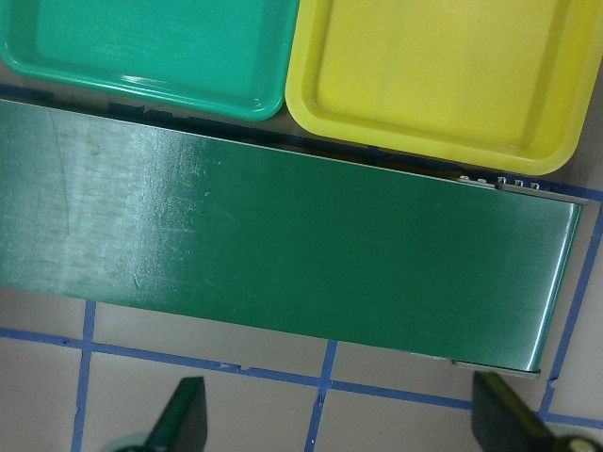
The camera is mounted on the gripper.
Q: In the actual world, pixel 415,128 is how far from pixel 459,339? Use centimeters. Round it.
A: 19 centimeters
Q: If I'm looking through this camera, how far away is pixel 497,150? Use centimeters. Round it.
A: 40 centimeters
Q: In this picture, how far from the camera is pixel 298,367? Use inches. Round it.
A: 18 inches
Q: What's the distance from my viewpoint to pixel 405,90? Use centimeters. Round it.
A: 40 centimeters
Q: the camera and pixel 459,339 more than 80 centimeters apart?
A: no
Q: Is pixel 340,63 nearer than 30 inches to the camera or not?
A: yes
